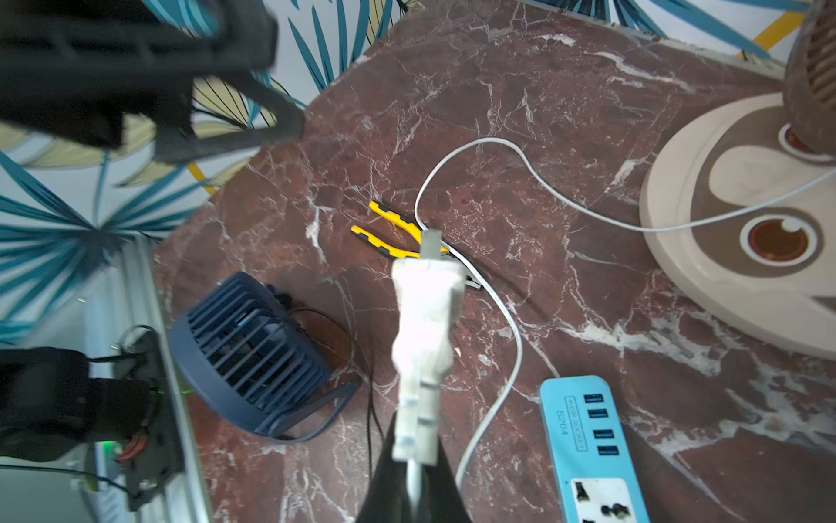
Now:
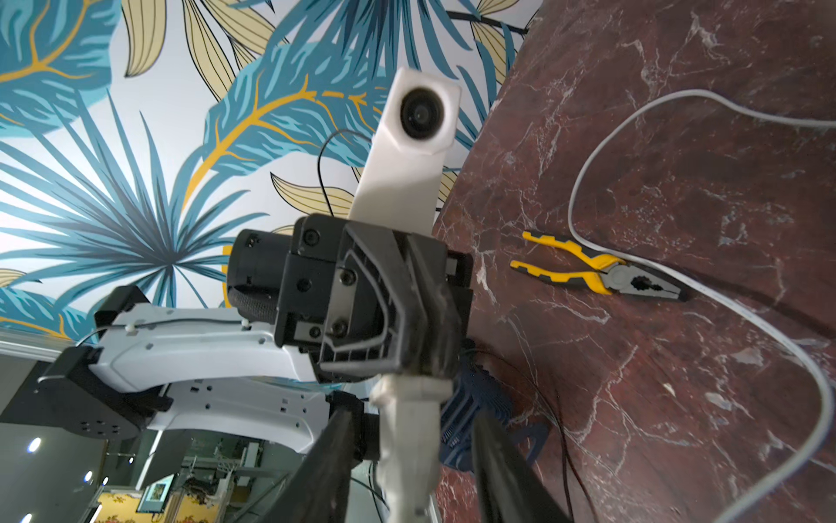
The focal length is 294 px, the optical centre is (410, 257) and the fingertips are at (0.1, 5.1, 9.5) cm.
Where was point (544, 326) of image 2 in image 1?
[371, 293]
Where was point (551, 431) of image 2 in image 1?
[360, 386]
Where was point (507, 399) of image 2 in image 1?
[322, 359]
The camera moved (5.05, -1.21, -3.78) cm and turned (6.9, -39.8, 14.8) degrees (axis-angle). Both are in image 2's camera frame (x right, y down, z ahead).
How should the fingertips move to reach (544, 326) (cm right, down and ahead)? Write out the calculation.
In image 1: (371, 293)
Lens distortion: small
Corrected for the turn = (371, 293) rotated by (-6.9, 39.8, -14.8) degrees = (615, 321)
Disparity in x = 615 - 544 = 71 px
Pixels from centre = 615 - 410 = 205 px
Depth = (focal length × move right - pixels from centre × move ahead) / disparity = (294 × 5.05 - 205 × (-3.78)) / 71 = (1484.7 - (-774.9)) / 71 = 2259.6 / 71 = 31.8 cm
Right of the camera ≈ 14.5 cm
Down from the camera ≈ 7.0 cm
From the fingertips = (right, down, depth) - fingertips = (14.5, 7.0, 31.8) - (0.1, 5.1, 9.5) = (14.4, 1.9, 22.3) cm
Between the fingers? no
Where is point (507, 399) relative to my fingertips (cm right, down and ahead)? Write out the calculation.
In image 1: (322, 359)
Lens distortion: small
Corrected for the turn = (322, 359) rotated by (-6.9, 39.8, -14.8) degrees = (575, 404)
Disparity in x = 575 - 507 = 68 px
Pixels from centre = 575 - 410 = 165 px
Depth = (focal length × move right - pixels from centre × move ahead) / disparity = (294 × 5.05 - 165 × (-3.78)) / 68 = (1484.7 - (-623.7)) / 68 = 2108.4 / 68 = 31.0 cm
Right of the camera ≈ 10.2 cm
Down from the camera ≈ 14.0 cm
From the fingertips = (right, down, depth) - fingertips = (10.2, 14.0, 31.0) - (0.1, 5.1, 9.5) = (10.1, 8.9, 21.5) cm
Between the fingers? no
